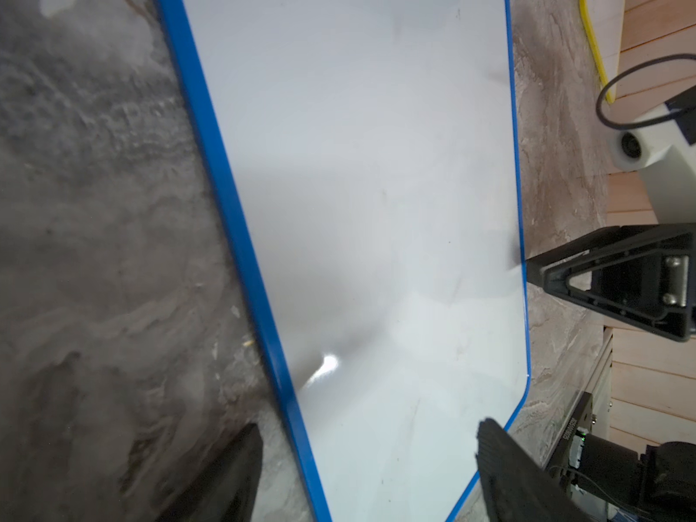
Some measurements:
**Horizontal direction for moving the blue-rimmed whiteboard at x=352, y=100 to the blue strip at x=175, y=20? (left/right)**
Left

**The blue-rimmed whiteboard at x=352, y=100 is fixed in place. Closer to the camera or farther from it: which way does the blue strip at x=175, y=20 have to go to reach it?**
Farther

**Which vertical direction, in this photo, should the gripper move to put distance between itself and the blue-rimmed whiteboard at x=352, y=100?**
Down

